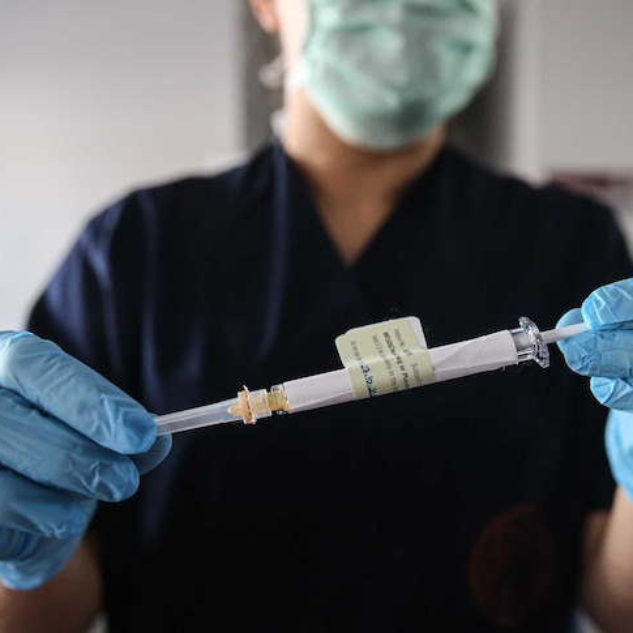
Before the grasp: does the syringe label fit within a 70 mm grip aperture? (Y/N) Y.
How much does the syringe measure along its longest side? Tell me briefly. Roughly 160 mm.
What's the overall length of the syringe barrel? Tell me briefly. I make the syringe barrel about 85 mm.
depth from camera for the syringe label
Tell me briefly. I'd say 322 mm.
